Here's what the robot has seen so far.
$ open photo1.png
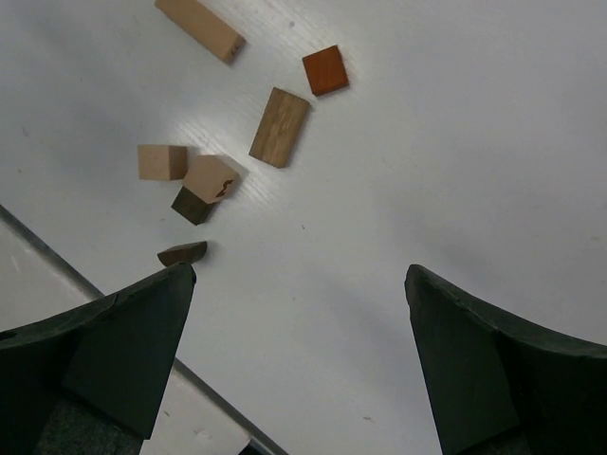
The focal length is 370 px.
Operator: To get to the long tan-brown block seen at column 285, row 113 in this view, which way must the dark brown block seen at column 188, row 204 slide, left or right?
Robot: right
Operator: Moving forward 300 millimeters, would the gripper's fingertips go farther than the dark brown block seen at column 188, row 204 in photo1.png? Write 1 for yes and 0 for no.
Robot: 1
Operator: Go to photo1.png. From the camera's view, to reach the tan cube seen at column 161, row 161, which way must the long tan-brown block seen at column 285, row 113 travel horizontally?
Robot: left
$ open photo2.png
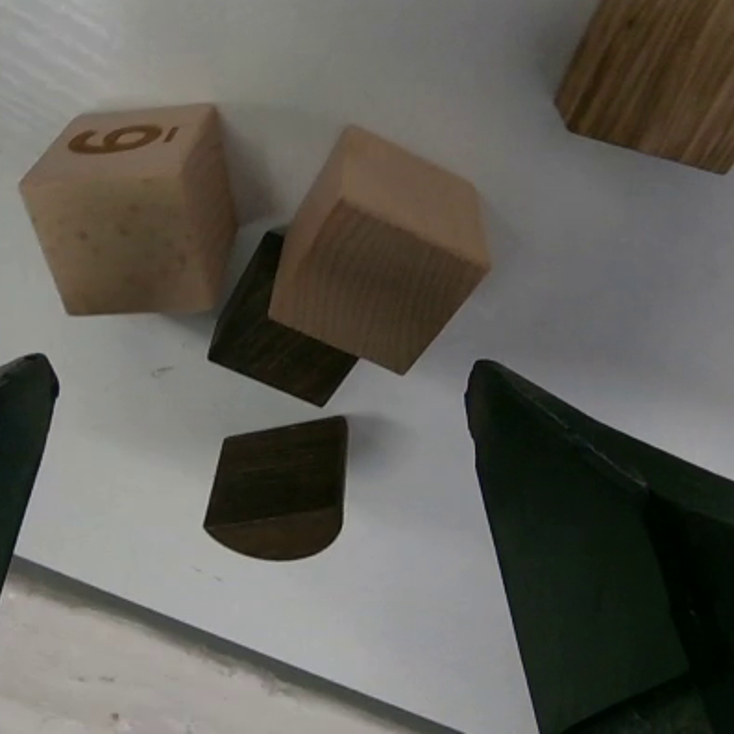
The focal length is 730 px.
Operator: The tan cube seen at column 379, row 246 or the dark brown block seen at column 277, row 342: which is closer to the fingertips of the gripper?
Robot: the dark brown block
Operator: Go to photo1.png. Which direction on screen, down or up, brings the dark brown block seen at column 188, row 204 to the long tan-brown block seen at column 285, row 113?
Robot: up
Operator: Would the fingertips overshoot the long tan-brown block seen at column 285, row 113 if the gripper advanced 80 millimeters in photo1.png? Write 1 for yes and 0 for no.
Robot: 0
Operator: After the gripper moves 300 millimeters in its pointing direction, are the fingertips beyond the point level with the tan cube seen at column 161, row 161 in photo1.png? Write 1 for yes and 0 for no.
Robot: 1
